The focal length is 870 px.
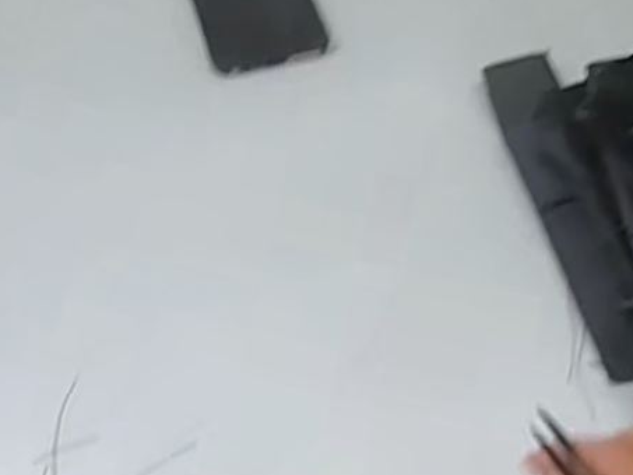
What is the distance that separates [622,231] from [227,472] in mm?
231

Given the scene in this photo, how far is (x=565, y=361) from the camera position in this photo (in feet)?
1.478

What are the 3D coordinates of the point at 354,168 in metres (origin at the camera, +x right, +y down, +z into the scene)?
(0.023, -0.043, 0.537)

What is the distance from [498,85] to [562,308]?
0.140m

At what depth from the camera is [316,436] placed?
0.421 metres

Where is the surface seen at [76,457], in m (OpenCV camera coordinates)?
(-0.113, 0.103, 0.417)

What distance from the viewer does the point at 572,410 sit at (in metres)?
0.432

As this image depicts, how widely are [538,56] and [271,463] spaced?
0.289 m

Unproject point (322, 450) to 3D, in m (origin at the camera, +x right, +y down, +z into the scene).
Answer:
(0.002, 0.099, 0.418)

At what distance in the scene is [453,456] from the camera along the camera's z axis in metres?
0.416

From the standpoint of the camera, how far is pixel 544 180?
19.24 inches

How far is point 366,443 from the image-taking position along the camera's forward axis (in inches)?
16.54

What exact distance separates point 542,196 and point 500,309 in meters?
0.069

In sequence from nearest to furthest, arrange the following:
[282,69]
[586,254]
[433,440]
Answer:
[433,440] → [586,254] → [282,69]

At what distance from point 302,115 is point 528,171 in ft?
0.461

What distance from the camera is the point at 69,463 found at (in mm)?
415

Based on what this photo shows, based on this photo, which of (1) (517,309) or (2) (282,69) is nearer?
(1) (517,309)

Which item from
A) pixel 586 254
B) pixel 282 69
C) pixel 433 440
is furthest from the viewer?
pixel 282 69

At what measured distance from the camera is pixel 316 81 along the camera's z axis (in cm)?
54.3

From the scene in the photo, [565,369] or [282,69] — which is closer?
[565,369]

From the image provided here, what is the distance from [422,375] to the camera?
1.452 feet

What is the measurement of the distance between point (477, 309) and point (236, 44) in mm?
221
